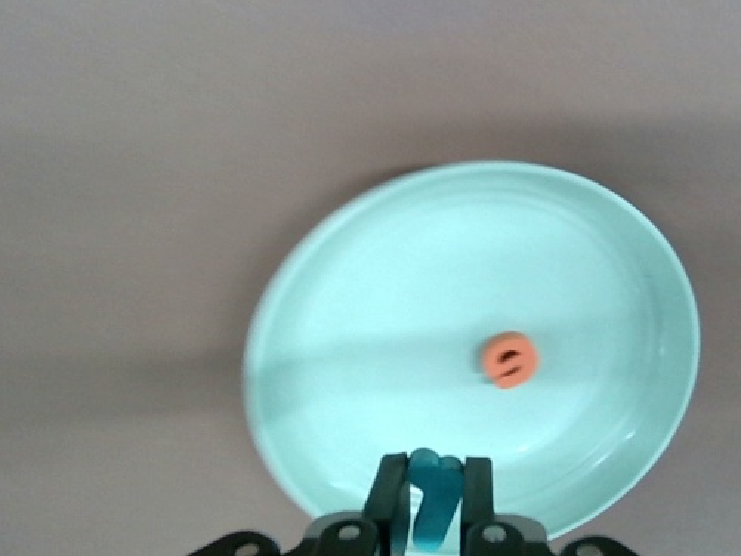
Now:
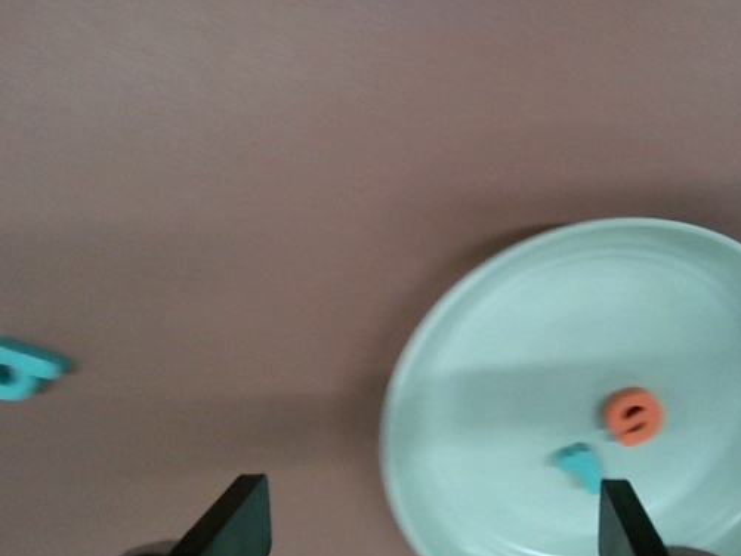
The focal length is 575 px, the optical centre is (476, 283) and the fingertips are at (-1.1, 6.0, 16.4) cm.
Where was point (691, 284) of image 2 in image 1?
[569, 231]
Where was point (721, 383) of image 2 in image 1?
[595, 328]
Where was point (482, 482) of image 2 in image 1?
[357, 426]
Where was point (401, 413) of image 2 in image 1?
[263, 371]
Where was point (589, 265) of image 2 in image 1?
[465, 208]
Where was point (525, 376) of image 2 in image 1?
[400, 321]
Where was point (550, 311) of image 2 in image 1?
[425, 255]
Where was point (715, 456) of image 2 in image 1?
[587, 398]
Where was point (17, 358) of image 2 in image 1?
out of view
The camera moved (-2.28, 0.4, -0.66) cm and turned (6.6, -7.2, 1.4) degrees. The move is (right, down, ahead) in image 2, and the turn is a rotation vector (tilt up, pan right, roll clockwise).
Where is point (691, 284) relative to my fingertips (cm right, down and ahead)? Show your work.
Match in image 1: (569, 231)
Lens distortion: small
Corrected for the turn = (569, 231) rotated by (-6.6, 7.2, -1.4) degrees = (644, 294)
Parallax in x = 644 - 691 = -47 px
Pixels from centre = 644 - 476 = 168 px
Depth = (focal length * move right - pixels from centre * move ahead) / parallax = (575 * (-2.28) - 168 * (-0.66)) / (-47) = (-1311 - (-110.88)) / (-47) = -1200.12 / (-47) = 25.5 cm
Right of the camera = (x - centre x) * depth / focal length = (691 - 476) * 25.5 / 575 = 9.5 cm
Down from the camera = (y - centre y) * depth / focal length = (284 - 283) * 25.5 / 575 = 0.0 cm
From the fingertips = (right, down, depth) - fingertips = (9.5, 0.0, 25.5) - (-1.1, 6.0, 16.4) = (10.6, -6.0, 9.1) cm
Between the fingers? no
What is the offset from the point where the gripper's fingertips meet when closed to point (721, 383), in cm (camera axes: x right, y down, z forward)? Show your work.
Match in image 1: (595, 328)
Lens distortion: small
Corrected for the turn = (595, 328) rotated by (-6.6, 7.2, -1.4) degrees = (677, 394)
Parallax in x = 677 - 721 = -44 px
Pixels from centre = 677 - 476 = 201 px
Depth = (focal length * move right - pixels from centre * move ahead) / parallax = (575 * (-2.28) - 201 * (-0.66)) / (-44) = (-1311 - (-132.66)) / (-44) = -1178.34 / (-44) = 26.8 cm
Right of the camera = (x - centre x) * depth / focal length = (721 - 476) * 26.8 / 575 = 11.4 cm
Down from the camera = (y - centre y) * depth / focal length = (383 - 283) * 26.8 / 575 = 4.7 cm
From the fingertips = (right, down, depth) - fingertips = (11.4, 4.7, 26.8) - (-1.1, 6.0, 16.4) = (12.5, -1.3, 10.4) cm
Between the fingers? no
